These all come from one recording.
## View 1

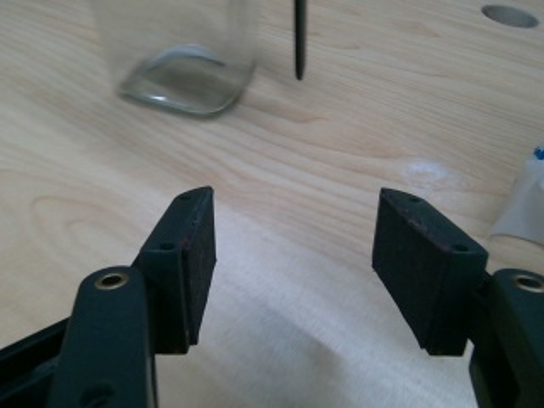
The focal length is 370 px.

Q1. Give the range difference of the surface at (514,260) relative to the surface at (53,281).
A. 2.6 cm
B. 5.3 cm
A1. A. 2.6 cm

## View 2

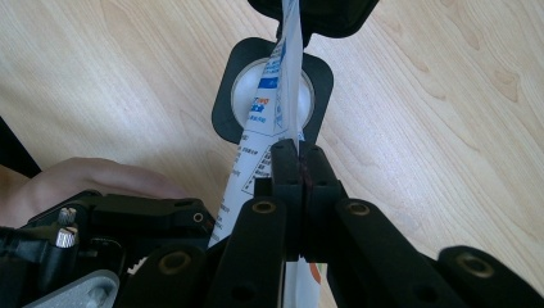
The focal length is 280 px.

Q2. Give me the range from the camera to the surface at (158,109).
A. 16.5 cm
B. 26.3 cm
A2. B. 26.3 cm

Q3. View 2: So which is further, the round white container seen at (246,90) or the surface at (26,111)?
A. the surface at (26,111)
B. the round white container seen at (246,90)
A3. A. the surface at (26,111)

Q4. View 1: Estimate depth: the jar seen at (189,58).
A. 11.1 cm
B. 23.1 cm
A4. B. 23.1 cm

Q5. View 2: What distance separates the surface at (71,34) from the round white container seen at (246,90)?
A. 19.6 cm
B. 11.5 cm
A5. A. 19.6 cm

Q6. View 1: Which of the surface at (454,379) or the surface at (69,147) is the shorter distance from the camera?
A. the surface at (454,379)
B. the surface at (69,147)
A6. A. the surface at (454,379)

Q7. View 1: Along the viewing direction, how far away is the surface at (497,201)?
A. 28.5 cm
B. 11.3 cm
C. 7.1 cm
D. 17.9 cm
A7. D. 17.9 cm

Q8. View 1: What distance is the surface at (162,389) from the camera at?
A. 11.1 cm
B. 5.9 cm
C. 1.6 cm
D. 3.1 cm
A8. A. 11.1 cm

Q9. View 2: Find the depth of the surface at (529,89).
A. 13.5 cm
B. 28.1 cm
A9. B. 28.1 cm

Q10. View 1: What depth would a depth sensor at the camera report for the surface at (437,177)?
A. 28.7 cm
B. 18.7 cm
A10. B. 18.7 cm

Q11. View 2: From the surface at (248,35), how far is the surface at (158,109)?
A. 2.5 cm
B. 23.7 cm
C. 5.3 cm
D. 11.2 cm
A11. D. 11.2 cm

